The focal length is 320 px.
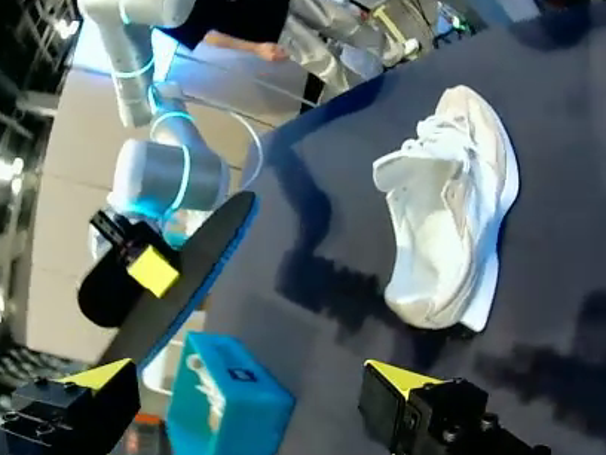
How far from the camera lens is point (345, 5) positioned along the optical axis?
199.0cm

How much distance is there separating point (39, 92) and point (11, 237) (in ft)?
10.390

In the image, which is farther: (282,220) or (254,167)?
(254,167)

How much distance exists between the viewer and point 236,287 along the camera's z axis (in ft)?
2.959

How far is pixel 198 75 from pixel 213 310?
5.788 ft

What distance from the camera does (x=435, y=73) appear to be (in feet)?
1.432

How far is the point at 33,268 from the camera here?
1.784 m

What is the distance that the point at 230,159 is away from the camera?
225.4 centimetres

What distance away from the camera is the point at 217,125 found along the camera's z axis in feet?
7.057

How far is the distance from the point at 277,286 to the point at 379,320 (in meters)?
0.325

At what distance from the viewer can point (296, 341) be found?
583mm

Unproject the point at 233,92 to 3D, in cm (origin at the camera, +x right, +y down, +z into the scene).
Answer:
(-48.3, -101.4, 216.0)

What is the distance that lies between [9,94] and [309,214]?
21.687ft

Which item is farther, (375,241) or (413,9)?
(413,9)

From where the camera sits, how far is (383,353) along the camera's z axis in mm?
402

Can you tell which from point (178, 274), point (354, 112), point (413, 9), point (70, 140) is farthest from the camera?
point (70, 140)

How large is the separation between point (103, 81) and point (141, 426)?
350.2cm

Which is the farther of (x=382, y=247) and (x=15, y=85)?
(x=15, y=85)

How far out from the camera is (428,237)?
32.9 cm

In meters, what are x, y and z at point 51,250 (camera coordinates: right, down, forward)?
(-1.908, 0.151, 1.834)

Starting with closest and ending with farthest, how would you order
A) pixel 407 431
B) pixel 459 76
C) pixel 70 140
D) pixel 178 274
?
pixel 407 431 < pixel 178 274 < pixel 459 76 < pixel 70 140

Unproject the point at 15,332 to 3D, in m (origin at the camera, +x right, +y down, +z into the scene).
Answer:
(-6.576, 2.393, 4.686)

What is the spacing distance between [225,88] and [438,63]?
2014 mm
